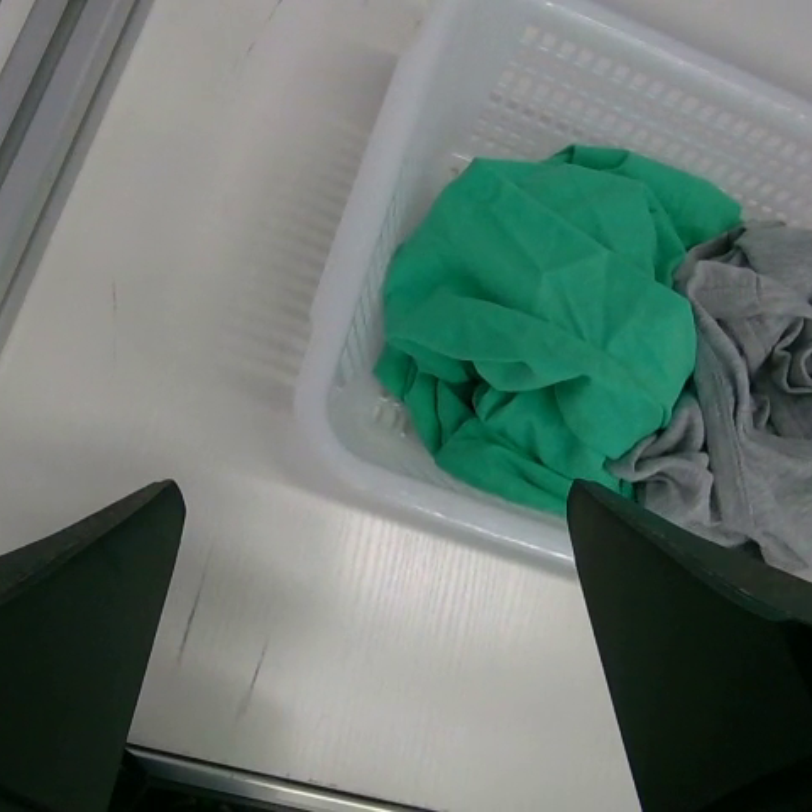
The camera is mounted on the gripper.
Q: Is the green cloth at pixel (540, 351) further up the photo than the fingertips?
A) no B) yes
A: B) yes
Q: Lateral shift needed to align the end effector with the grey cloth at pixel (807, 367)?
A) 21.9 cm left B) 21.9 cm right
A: B) 21.9 cm right
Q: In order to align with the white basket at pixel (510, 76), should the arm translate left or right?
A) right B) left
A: A) right
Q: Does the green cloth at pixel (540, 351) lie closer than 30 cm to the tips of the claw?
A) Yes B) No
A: A) Yes
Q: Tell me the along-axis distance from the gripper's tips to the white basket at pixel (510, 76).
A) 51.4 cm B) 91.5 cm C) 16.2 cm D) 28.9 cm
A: D) 28.9 cm
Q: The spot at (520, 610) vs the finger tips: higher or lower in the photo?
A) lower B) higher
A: A) lower
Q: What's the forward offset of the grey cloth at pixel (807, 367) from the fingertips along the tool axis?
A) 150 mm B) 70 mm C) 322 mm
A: A) 150 mm
